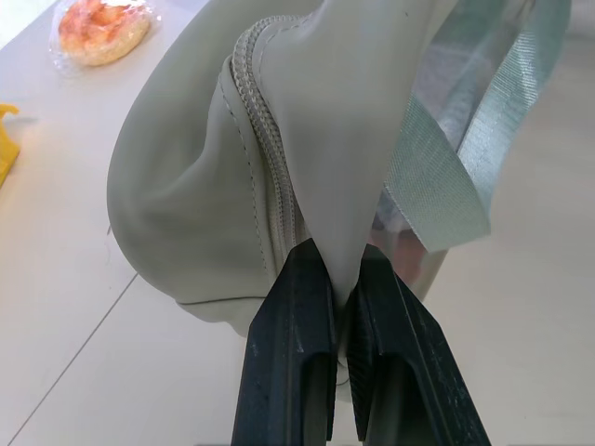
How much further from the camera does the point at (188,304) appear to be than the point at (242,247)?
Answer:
26 mm
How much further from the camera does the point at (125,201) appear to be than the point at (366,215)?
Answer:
39 mm
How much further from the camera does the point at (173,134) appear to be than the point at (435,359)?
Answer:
45 mm
